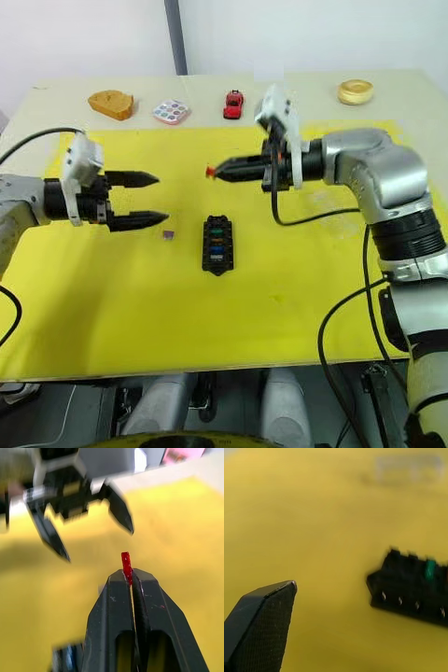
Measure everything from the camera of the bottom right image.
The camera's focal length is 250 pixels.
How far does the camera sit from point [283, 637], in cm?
8.8 cm

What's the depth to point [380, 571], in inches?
7.9 in

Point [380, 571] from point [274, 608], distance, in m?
0.131 m

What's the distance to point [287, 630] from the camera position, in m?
0.093 m

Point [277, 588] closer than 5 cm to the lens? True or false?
false

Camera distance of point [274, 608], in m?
0.080 m

